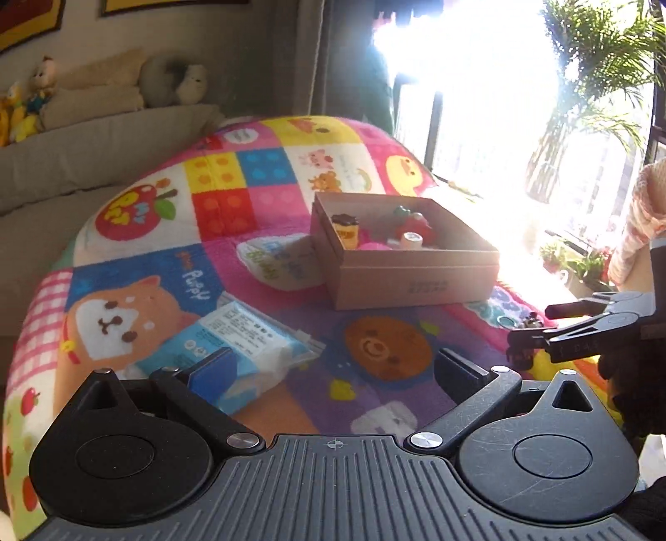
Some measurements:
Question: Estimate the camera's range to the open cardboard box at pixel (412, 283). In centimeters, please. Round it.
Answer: 32 cm

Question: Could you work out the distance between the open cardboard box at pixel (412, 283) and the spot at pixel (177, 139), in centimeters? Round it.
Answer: 109 cm

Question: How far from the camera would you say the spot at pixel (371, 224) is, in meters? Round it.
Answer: 0.49 m

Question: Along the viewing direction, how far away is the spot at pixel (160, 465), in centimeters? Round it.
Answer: 5 cm

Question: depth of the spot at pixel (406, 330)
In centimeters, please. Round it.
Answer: 30 cm

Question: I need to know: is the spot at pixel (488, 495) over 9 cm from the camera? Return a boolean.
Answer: false

